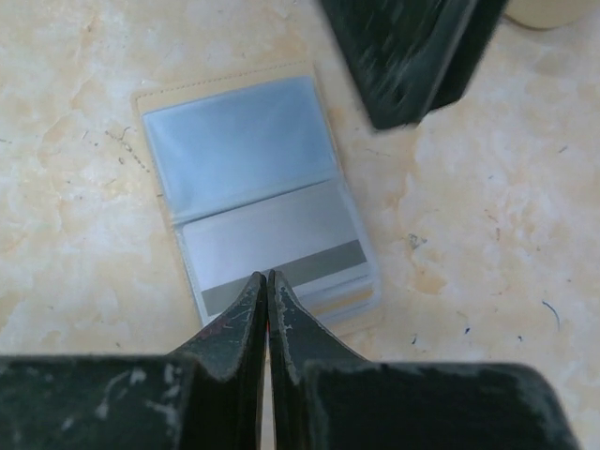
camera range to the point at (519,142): 0.262 m
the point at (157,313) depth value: 0.214 m
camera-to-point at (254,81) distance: 0.233 m
